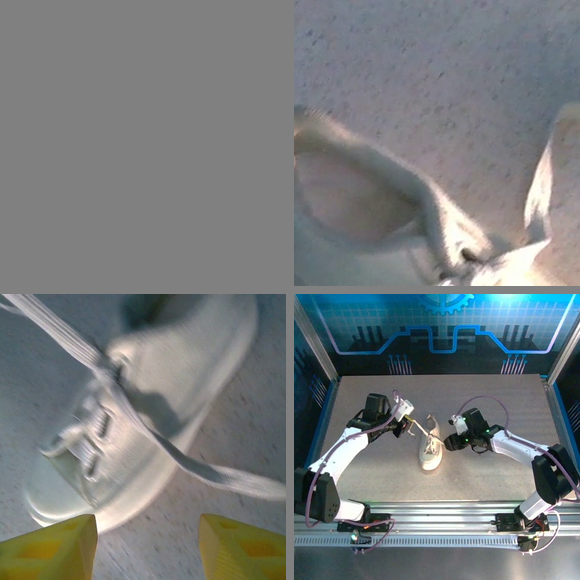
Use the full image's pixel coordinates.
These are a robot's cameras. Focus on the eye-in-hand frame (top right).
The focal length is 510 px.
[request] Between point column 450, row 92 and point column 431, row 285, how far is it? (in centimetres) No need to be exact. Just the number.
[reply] 17
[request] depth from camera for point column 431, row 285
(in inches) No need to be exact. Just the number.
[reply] 8
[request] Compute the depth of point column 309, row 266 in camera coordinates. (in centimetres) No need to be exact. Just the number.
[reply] 22
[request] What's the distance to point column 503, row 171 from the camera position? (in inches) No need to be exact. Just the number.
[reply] 13
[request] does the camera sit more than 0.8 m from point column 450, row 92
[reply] No.
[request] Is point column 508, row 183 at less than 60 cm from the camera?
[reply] Yes.
